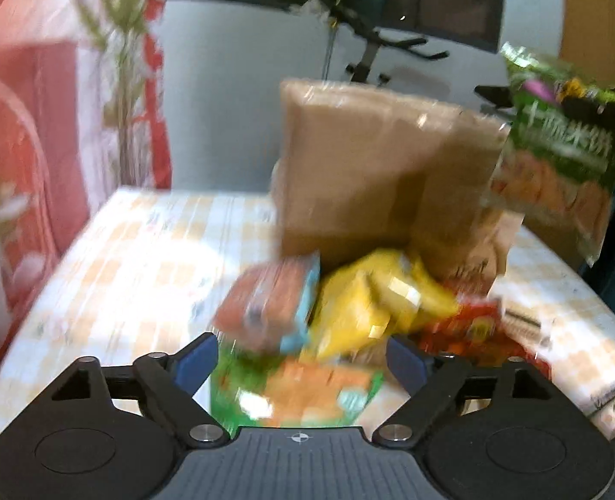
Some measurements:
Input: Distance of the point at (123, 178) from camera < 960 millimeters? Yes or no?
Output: Yes.
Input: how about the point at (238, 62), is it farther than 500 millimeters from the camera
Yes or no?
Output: Yes.
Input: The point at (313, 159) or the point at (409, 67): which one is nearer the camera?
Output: point at (313, 159)
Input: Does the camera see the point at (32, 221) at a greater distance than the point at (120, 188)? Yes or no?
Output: No.
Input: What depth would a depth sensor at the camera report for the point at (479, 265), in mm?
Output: 364
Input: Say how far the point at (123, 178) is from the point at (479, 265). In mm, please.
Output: 697
